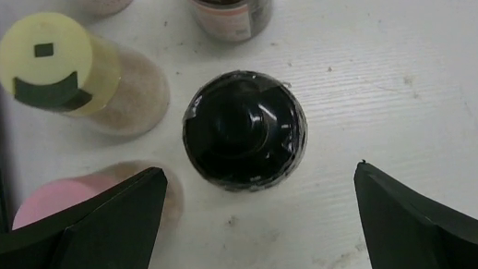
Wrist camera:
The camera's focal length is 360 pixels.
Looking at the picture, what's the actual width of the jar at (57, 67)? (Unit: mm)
around 43 millimeters
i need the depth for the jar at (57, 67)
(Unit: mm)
around 170 millimeters
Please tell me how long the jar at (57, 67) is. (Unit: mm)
around 114 millimeters
